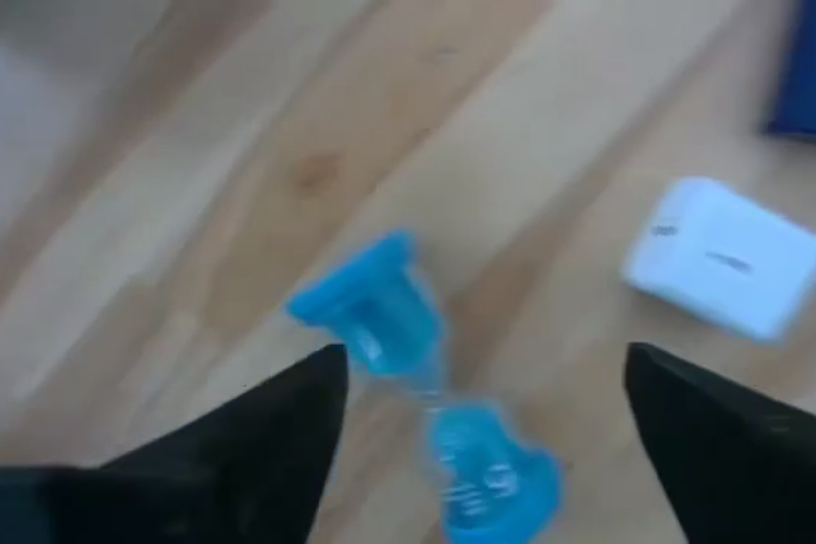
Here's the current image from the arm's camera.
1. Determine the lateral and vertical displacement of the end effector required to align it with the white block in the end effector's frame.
2.9 inches right; 0.4 inches up
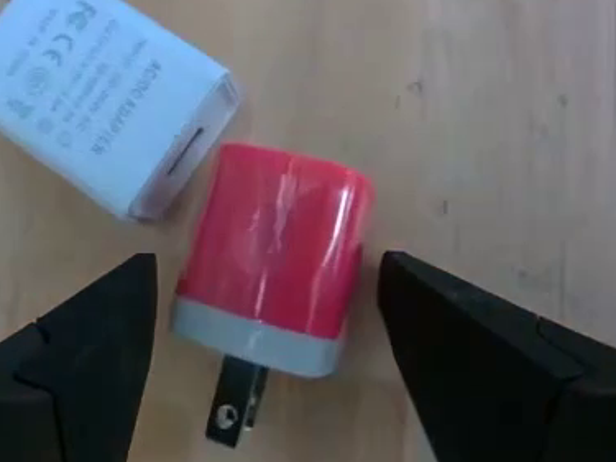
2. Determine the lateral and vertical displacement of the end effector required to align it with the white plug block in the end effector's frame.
1.5 inches left; 1.5 inches up
